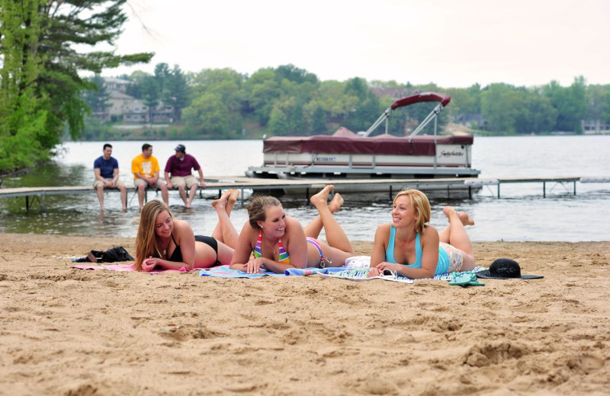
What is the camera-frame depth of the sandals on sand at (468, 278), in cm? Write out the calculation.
Edge pixels: (449, 285), (484, 283)
Physical size across the view ~ 29.6 cm
Size in the image = sqrt((484 - 449)**2 + (285 - 283)**2) = 35 px
Focal length ~ 1370 px
Depth = focal length * physical size / size in the image = 1370 * 29.6 / 35 = 1158.6 cm
